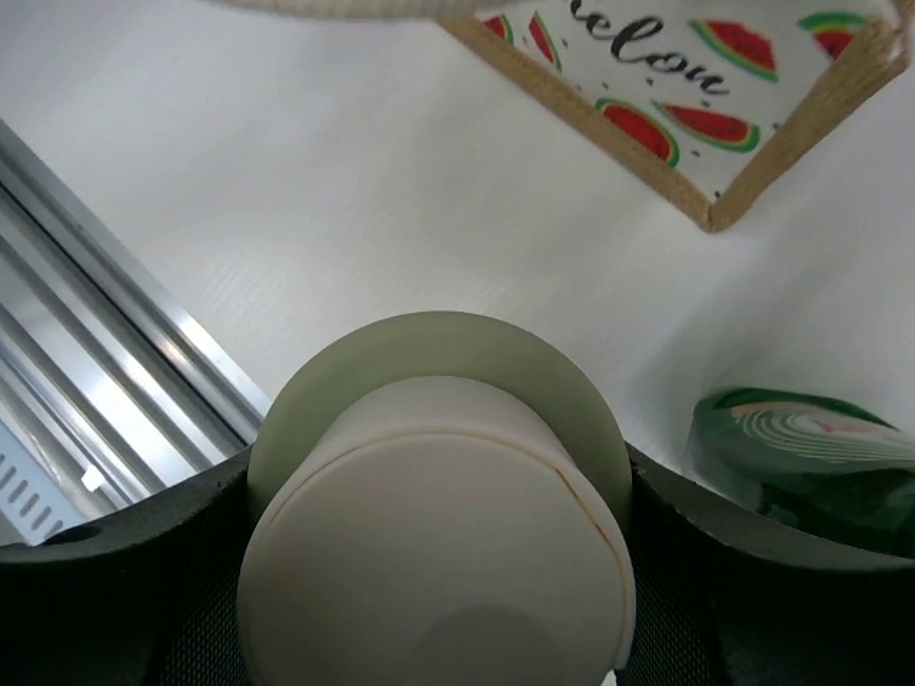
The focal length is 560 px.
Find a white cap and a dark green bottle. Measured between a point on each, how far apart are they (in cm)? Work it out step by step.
White cap: at (436, 549), depth ≈ 7.5 cm
Dark green bottle: at (811, 463), depth ≈ 16.1 cm
Difference across the image ≈ 10.6 cm
Depth difference = 16.1 - 7.5 = 8.6 cm
Distance = sqrt(difference across the image^2 + depth difference^2) = sqrt(10.6^2 + 8.6^2) = 13.6 cm
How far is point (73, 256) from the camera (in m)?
0.328
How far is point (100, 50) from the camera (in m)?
0.326
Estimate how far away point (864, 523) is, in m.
0.135
